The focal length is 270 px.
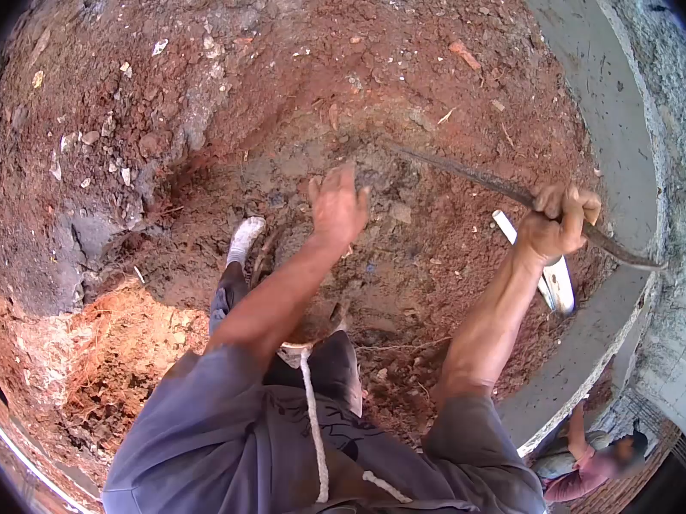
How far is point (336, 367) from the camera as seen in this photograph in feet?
2.23

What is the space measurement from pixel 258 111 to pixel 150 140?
0.23 m

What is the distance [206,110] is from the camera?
13.00 inches

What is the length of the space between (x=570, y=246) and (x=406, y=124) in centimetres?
62.8

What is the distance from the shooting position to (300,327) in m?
1.05

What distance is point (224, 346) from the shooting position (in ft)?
0.84

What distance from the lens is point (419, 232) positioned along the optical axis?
2.763 feet

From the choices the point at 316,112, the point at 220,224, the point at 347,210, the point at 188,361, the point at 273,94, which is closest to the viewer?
the point at 188,361

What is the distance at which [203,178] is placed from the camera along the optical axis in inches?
23.43

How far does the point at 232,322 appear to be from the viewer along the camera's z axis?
0.937 feet

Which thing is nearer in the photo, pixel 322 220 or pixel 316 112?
pixel 322 220

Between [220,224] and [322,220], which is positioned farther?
[220,224]

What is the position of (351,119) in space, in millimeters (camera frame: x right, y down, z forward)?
(23, -395, 688)

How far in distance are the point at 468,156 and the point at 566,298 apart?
1.935 ft

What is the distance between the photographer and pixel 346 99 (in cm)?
62.7

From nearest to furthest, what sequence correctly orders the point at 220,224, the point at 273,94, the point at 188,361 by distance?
the point at 188,361 → the point at 273,94 → the point at 220,224

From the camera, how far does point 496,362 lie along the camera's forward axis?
279mm

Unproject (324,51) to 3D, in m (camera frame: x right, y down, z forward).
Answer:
(-0.042, -0.435, 0.433)

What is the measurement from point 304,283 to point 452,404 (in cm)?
24.6

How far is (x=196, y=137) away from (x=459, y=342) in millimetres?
503

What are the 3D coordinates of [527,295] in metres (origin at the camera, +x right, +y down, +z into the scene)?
(0.220, 0.046, 0.258)

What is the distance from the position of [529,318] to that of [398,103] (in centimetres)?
74.0

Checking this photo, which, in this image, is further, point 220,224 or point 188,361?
point 220,224
